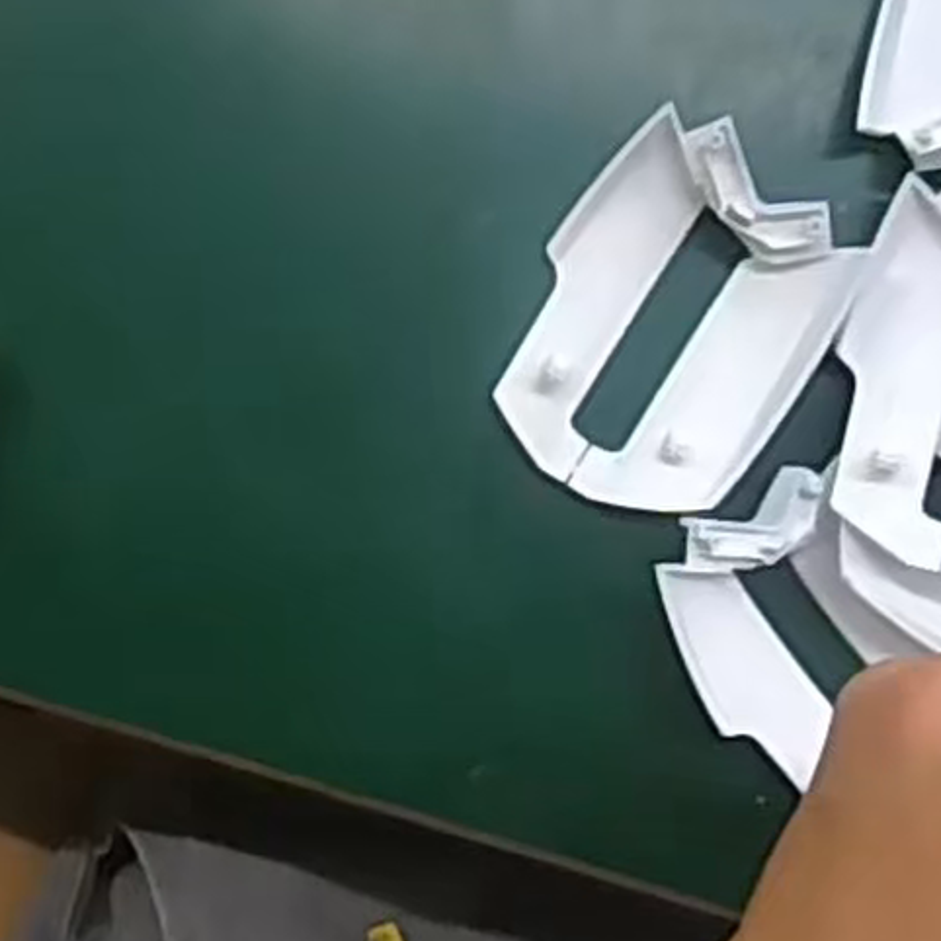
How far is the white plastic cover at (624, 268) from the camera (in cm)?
31.5
